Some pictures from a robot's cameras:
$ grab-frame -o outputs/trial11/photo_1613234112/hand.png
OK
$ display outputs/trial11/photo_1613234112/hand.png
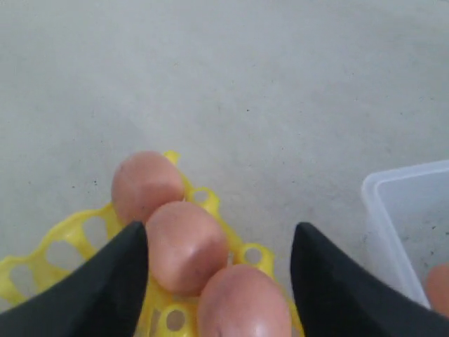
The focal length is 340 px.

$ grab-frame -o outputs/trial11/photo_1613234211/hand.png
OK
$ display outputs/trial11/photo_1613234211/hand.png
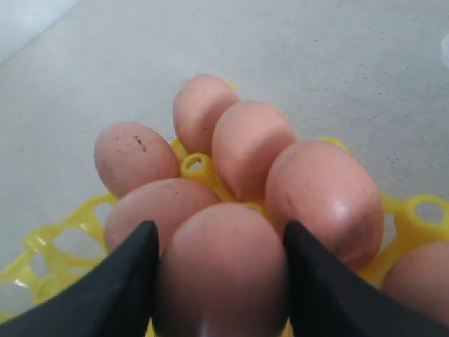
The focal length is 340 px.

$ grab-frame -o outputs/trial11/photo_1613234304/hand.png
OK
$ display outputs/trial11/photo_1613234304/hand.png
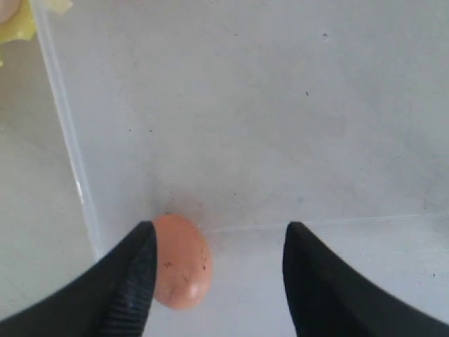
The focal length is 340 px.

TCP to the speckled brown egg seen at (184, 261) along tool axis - 5.9 cm
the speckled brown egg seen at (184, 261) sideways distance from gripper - left 2.1 cm
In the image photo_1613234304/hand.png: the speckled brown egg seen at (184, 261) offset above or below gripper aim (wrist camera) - down 5.2 cm
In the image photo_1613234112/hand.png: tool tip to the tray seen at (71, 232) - 14.1 cm
